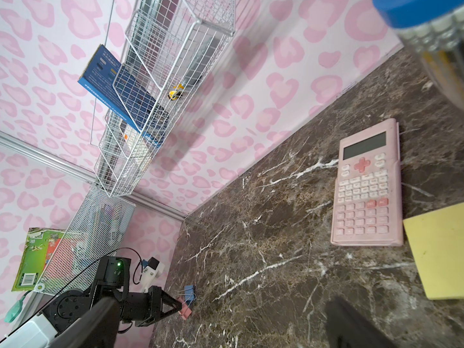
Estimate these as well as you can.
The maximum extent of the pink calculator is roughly six inches.
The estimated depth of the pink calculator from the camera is eleven inches.
